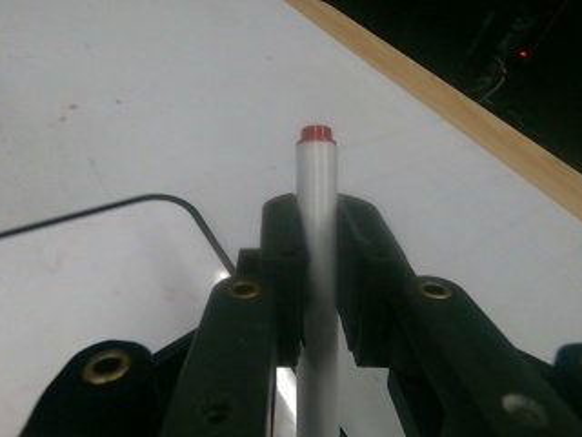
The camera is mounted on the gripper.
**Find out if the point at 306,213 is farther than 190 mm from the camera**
no

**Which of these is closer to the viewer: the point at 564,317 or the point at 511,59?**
point at 564,317

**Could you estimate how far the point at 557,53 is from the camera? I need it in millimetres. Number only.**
1526

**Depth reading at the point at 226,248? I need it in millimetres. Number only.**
168

